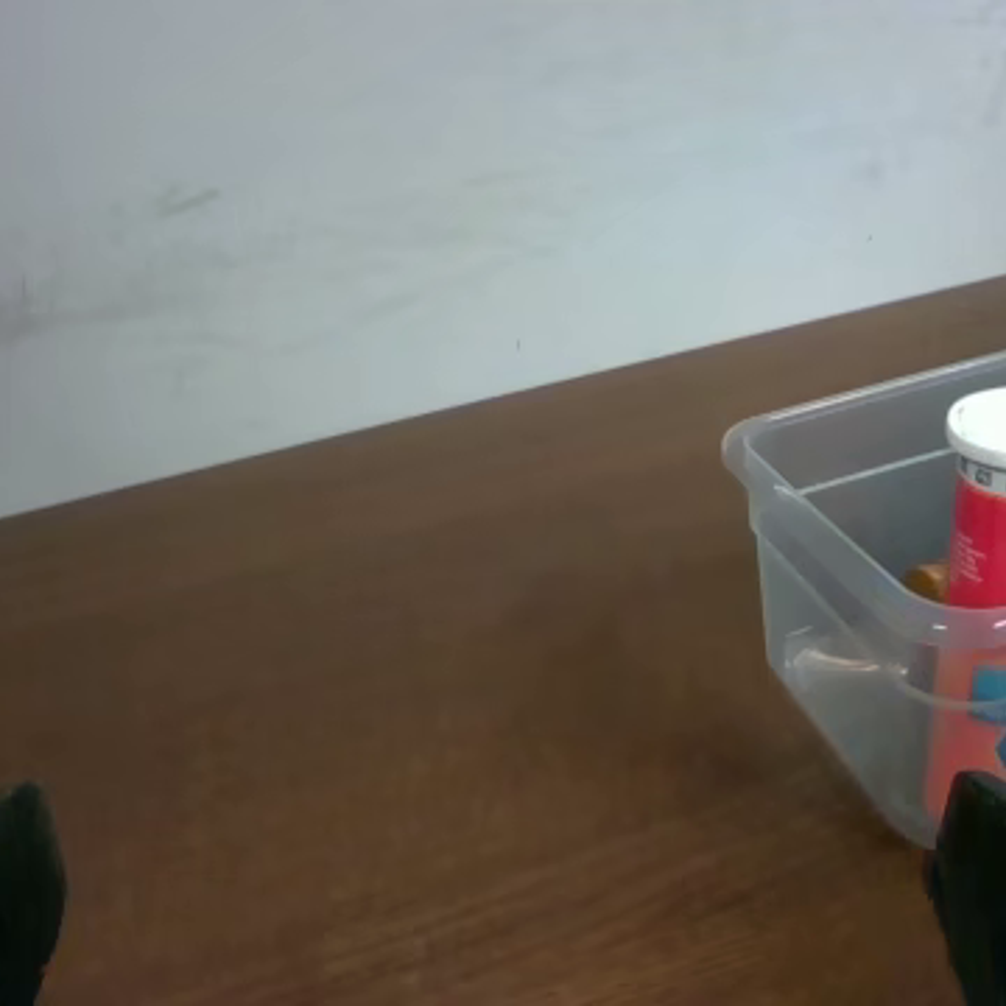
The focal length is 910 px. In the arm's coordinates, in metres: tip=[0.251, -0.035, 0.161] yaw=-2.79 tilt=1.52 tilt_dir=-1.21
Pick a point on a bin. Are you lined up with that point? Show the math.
Bin: pixel (836, 604)
Going straight down, the gripper lands: below the picture
Error right in the picture ≈ 0.085 m
Error up in the picture ≈ 0.156 m
Picture right, in the arm's axes = (cos(yaw), sin(yaw)) = (cos(-2.79), sin(-2.79)) = (-0.939, -0.344)
Picture up, in the arm's axes = (-sin(yaw), cos(yaw)) = (0.344, -0.939)
Move = error right × picture right + error up × picture up = 0.085 × (-0.939, -0.344) + 0.156 × (0.344, -0.939) = (-0.026, -0.176) m
Goal = tip + move = (0.251, -0.035) + (-0.026, -0.176) = (0.225, -0.211) m
Length of the move = √((-0.026)² + (-0.176)²) = 0.178 m
Lined up (within 0.02 m)? 0.178 ≥ 0.02, so no
